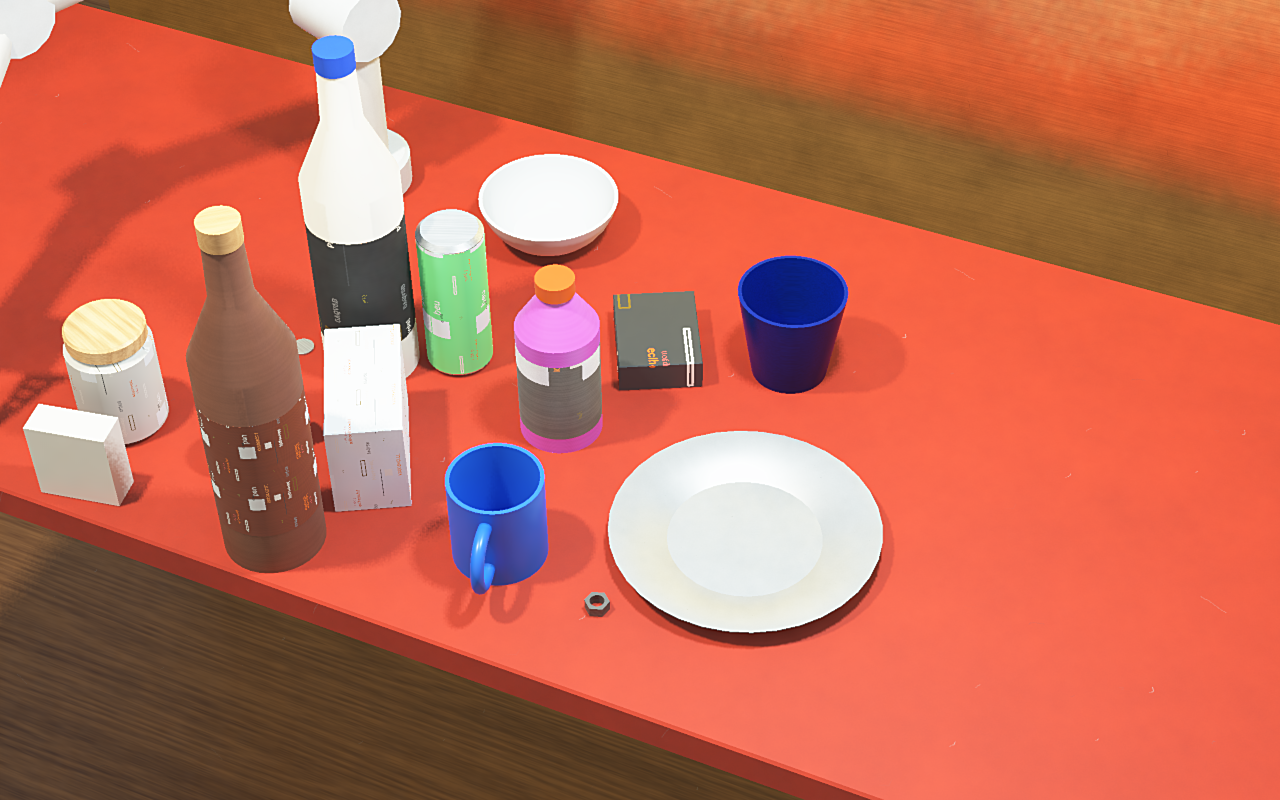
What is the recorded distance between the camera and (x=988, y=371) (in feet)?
5.696

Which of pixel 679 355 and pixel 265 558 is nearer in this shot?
pixel 265 558

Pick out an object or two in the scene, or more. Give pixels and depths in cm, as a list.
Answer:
- jar (115, 366): 162.7 cm
- bowl (548, 203): 188.7 cm

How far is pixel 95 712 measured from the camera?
254.8 centimetres

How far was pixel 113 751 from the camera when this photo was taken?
8.222 ft

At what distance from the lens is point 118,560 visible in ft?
8.930

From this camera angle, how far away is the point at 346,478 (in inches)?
63.25

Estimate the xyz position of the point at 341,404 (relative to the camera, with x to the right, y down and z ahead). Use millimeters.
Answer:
(-220, 3, 1596)

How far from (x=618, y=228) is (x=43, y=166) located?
1.724 feet

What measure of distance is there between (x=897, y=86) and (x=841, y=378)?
1.022ft

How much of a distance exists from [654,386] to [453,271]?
18.9 centimetres

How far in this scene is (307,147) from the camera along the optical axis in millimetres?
1960

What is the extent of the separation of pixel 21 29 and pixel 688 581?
2.194 ft

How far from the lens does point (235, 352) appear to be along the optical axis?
57.05 inches

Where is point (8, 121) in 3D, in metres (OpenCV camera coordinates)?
(-0.581, -0.256, 1.993)

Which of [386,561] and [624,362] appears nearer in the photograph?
[386,561]

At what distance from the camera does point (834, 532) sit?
63.01 inches

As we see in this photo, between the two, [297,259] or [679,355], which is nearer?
[679,355]
